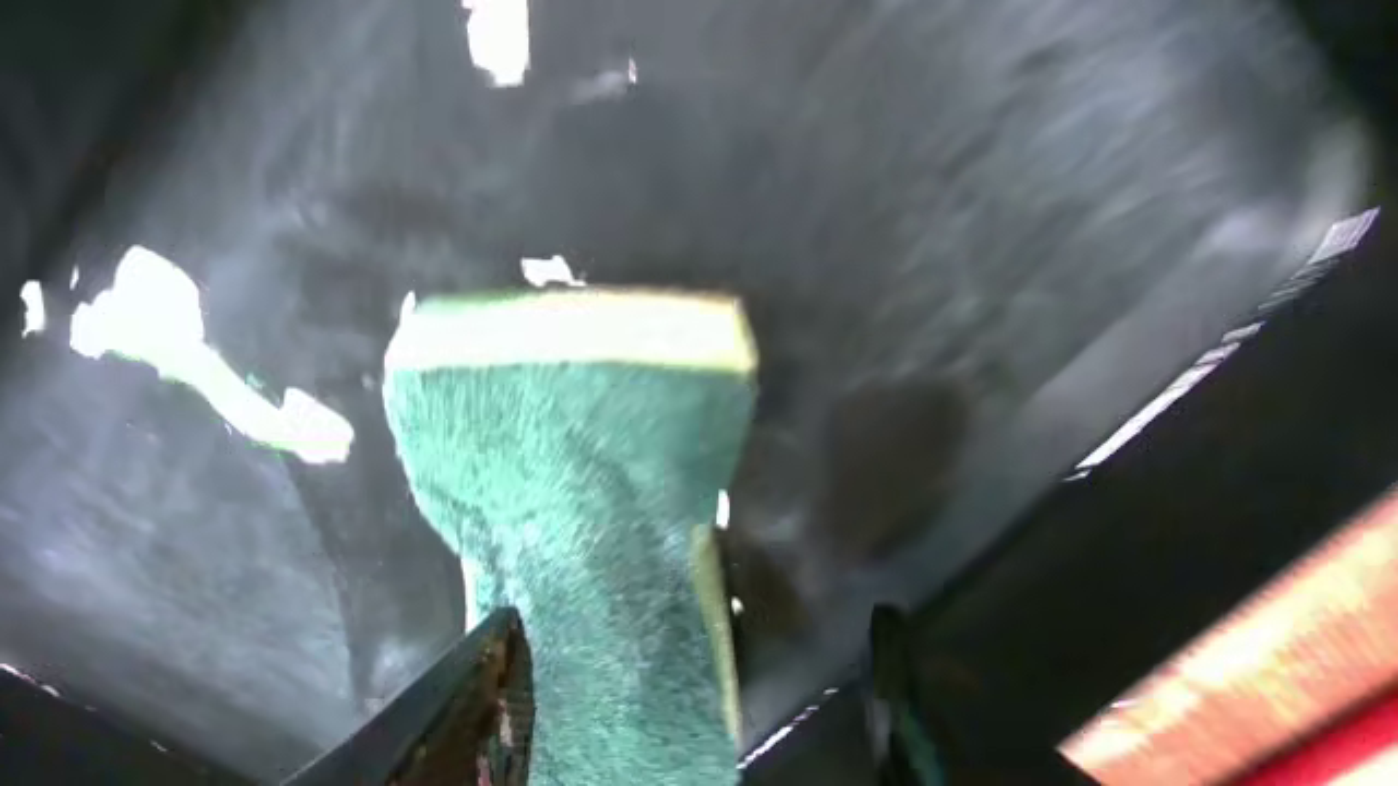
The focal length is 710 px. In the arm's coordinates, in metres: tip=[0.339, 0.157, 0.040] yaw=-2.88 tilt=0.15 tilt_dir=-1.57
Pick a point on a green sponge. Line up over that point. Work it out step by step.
Green sponge: pixel (579, 503)
Spot straight below the gripper: (688, 511)
Offset right in the image: about -0.020 m
Offset up in the image: about 0.003 m
Image right, in the arm's axes = (cos(yaw), sin(yaw)) = (cos(-2.88), sin(-2.88)) = (-0.966, -0.259)
Image up, in the arm's axes = (-sin(yaw), cos(yaw)) = (0.259, -0.966)
Move = offset right * image right + offset up * image up = -0.020 * (-0.966, -0.259) + 0.003 * (0.259, -0.966) = (0.020, 0.002) m
New position = tip + move = (0.339, 0.157) + (0.020, 0.002) = (0.359, 0.159) m
Length of the move = sqrt(0.020^2 + 0.002^2) = 0.02010 m
Lined up before the move (within 0.02 m)? 0.02010 >= 0.02, so no
